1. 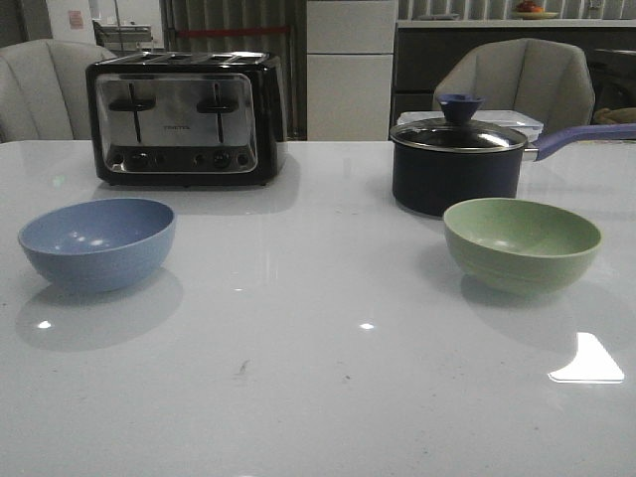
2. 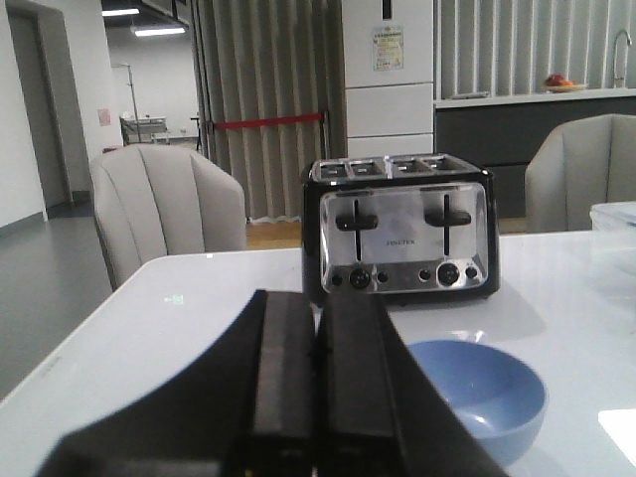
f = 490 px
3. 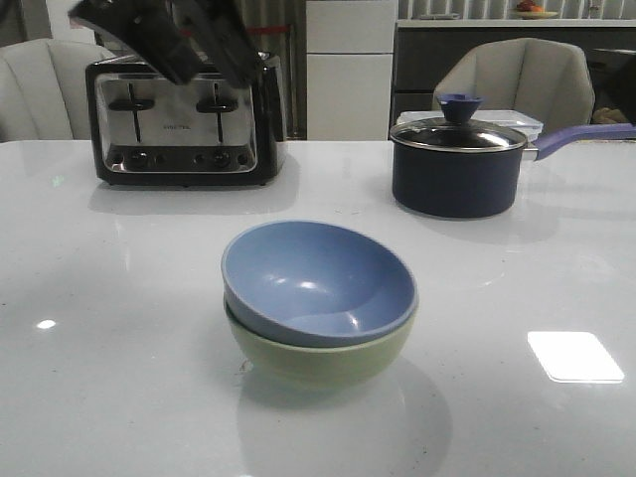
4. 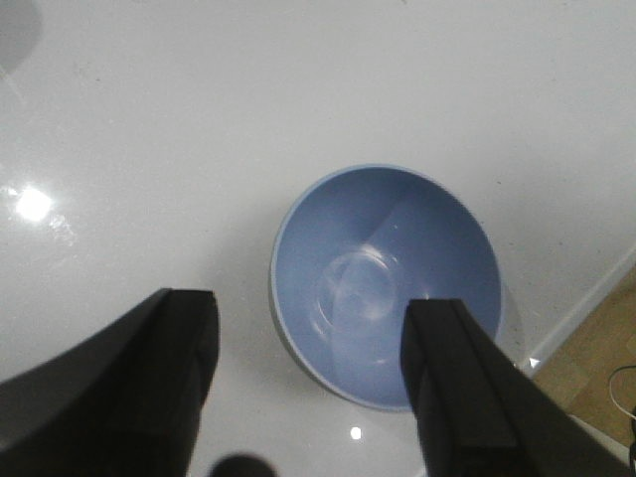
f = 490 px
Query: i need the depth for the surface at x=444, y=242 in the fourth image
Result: Measured from the camera, the surface at x=444, y=242 in the fourth image is 305 mm away.
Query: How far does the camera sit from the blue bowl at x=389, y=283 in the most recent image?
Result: The blue bowl at x=389, y=283 in the most recent image has a depth from the camera of 319 mm.
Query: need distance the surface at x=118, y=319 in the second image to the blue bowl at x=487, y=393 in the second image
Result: As the crow flies, the surface at x=118, y=319 in the second image to the blue bowl at x=487, y=393 in the second image is 490 mm.
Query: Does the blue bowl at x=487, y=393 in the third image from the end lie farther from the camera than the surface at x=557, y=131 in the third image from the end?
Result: Nope.
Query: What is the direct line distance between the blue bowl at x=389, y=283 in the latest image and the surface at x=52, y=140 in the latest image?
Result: The direct distance between the blue bowl at x=389, y=283 in the latest image and the surface at x=52, y=140 in the latest image works out to 252 mm.
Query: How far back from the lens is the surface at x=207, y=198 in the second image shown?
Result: The image puts the surface at x=207, y=198 in the second image shown at a depth of 1435 mm.
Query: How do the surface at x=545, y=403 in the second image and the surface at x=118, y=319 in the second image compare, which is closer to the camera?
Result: The surface at x=545, y=403 in the second image and the surface at x=118, y=319 in the second image differ in depth, and the closer of them is the surface at x=545, y=403 in the second image.
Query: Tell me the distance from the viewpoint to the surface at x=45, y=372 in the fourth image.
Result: Seen from the camera, the surface at x=45, y=372 in the fourth image lies at a depth of 78 mm.
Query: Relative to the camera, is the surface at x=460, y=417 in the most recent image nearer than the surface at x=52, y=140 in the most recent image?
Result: Yep.
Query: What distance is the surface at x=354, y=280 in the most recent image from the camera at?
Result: The surface at x=354, y=280 in the most recent image has a depth from the camera of 315 mm.
